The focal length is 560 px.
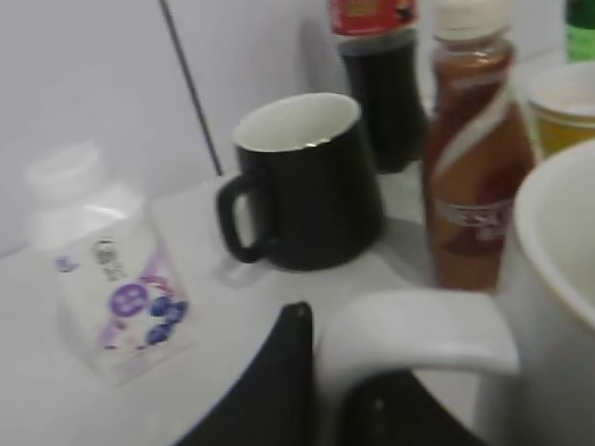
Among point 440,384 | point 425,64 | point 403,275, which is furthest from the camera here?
point 425,64

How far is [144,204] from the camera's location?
283 millimetres

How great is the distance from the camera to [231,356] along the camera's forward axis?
308 mm

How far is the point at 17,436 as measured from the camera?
29.5 cm

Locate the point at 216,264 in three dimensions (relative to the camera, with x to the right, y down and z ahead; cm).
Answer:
(-5.5, 2.8, 38.2)

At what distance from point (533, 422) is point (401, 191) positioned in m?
0.33

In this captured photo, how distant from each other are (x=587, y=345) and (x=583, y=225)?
0.153ft

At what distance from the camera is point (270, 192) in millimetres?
327

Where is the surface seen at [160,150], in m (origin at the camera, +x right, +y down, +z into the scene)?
(-0.114, -0.061, 0.469)

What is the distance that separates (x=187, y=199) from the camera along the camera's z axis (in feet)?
1.56

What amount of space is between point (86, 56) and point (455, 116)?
0.953 ft

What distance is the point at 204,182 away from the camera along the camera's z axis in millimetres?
496

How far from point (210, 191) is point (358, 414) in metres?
0.41

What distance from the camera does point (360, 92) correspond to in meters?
0.40

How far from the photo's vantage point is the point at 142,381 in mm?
307

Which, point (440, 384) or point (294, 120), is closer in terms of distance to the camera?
point (440, 384)

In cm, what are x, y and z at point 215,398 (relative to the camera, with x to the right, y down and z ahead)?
(-4.1, 8.8, 28.7)

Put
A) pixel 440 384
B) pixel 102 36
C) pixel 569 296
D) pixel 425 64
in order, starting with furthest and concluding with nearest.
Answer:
pixel 425 64 > pixel 102 36 > pixel 440 384 > pixel 569 296

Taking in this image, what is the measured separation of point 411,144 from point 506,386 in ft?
1.15

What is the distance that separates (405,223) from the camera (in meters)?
0.38

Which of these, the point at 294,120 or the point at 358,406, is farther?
the point at 294,120

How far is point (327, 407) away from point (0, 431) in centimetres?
27.6

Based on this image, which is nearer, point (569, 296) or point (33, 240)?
point (569, 296)
